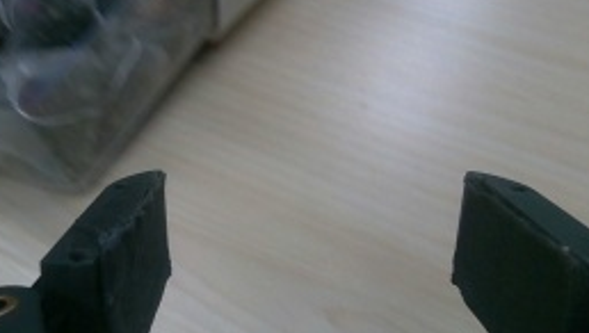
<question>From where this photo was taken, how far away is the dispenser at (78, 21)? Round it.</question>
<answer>About 0.20 metres.</answer>
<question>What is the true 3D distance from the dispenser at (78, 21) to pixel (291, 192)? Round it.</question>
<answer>About 0.12 metres.</answer>
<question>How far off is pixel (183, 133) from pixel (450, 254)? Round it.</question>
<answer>About 0.13 metres.</answer>
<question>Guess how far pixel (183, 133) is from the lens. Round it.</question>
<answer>About 0.24 metres.</answer>
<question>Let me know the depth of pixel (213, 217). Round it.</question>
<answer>About 0.21 metres.</answer>
